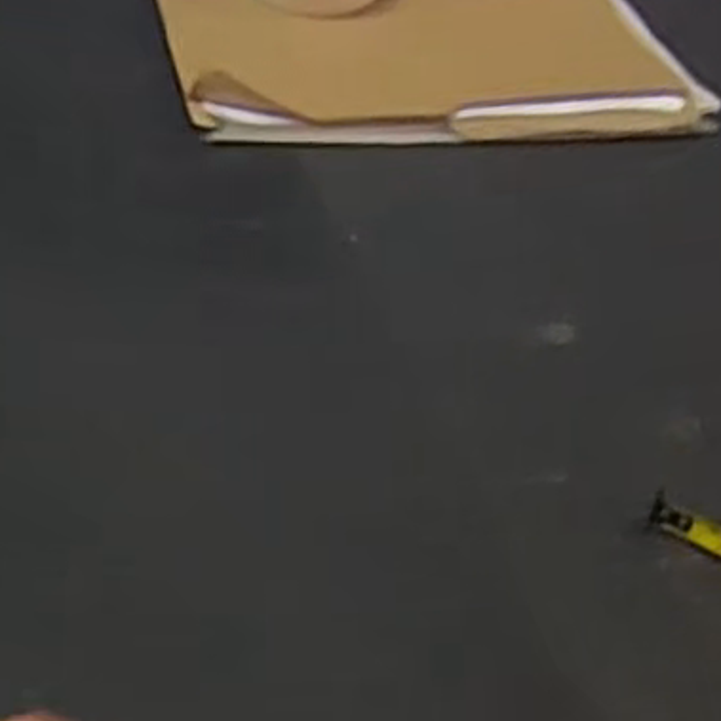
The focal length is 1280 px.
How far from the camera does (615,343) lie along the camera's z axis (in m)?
0.608

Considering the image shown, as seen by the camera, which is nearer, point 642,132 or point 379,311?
point 379,311

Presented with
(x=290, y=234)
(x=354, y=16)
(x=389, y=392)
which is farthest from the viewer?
(x=354, y=16)

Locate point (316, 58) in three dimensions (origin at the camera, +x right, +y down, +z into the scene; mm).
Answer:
(-26, -173, 752)

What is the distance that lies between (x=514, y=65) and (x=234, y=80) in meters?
0.172

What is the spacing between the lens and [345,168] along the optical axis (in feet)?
2.261

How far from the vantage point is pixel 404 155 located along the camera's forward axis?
2.330 ft

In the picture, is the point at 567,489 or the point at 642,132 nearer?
the point at 567,489

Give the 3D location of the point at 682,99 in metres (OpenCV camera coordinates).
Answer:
(0.181, -0.146, 0.748)

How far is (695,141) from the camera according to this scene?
0.756 metres

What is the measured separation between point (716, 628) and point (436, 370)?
168 millimetres

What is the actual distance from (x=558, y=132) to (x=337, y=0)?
165 millimetres

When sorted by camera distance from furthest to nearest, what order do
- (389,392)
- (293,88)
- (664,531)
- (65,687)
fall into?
(293,88), (389,392), (664,531), (65,687)

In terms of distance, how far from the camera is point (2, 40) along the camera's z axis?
27.44 inches

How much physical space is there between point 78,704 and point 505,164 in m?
0.410

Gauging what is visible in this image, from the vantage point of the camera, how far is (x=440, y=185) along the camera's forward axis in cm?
69.6

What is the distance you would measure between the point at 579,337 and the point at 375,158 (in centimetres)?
16.6

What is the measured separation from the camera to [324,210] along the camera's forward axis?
2.147 ft

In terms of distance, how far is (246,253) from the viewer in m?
0.624

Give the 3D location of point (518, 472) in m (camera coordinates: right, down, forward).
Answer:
(0.066, 0.047, 0.535)

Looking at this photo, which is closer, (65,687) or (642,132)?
(65,687)

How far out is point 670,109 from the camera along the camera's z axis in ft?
2.440

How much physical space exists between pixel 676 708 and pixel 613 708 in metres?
0.022
